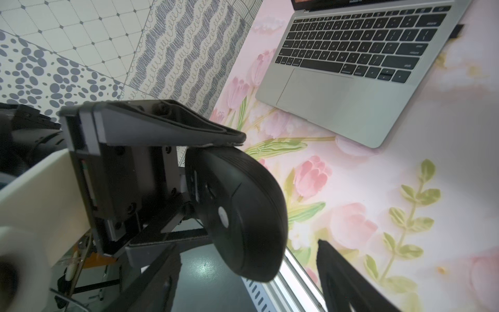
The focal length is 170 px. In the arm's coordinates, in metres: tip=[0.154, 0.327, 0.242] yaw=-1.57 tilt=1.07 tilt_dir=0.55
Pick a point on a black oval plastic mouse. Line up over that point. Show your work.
Black oval plastic mouse: at (243, 216)
Going straight down, the gripper lands at: (359, 237)
Gap right in the picture ≈ 0.015 m (measured in the arm's xy plane; from this camera angle, the point appears left of the landing spot)
Gap up in the picture ≈ 0.016 m
Picture right, in the arm's axes = (cos(yaw), sin(yaw)) = (cos(-1.57), sin(-1.57)) = (0.001, -1.000)
Picture up, in the arm's axes = (-sin(yaw), cos(yaw)) = (1.000, 0.001)
Move = gap right × picture right + gap up × picture up = 0.015 × (0.001, -1.000) + 0.016 × (1.000, 0.001) = (0.016, -0.015) m
Goal = tip + move = (0.154, 0.327) + (0.016, -0.015) = (0.170, 0.312) m
Length of the move = √(0.016² + (-0.015)²) = 0.022 m
Lined up already (within 0.02 m)? 0.022 ≥ 0.02, so no
